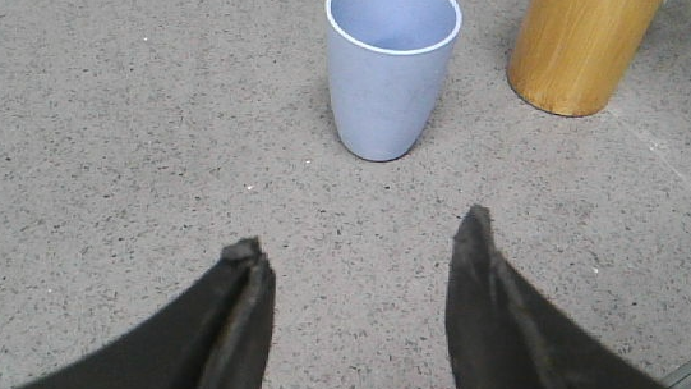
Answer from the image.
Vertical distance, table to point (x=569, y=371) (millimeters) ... 246
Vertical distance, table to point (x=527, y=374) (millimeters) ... 238
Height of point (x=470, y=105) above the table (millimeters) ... 0
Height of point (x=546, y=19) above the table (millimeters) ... 71
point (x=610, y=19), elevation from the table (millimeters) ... 88
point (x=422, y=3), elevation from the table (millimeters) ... 93
